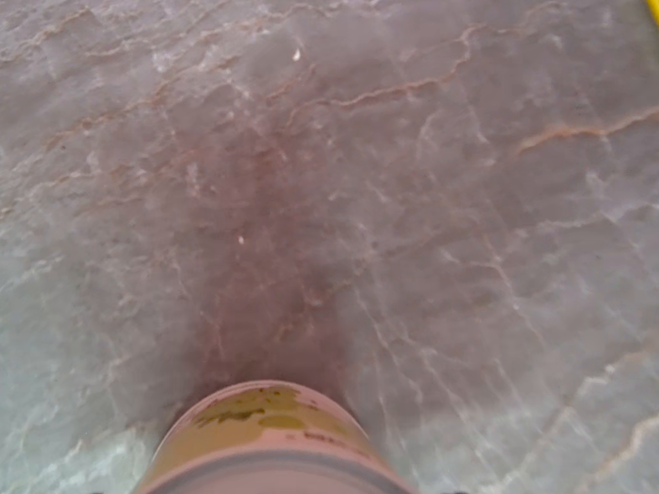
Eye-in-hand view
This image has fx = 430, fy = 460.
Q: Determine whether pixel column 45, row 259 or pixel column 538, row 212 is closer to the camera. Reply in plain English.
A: Pixel column 45, row 259 is closer.
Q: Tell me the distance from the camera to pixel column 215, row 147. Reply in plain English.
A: Approximately 142 millimetres.
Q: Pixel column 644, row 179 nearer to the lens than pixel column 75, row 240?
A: nope
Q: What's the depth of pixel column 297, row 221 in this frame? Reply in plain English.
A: It's about 143 millimetres away.
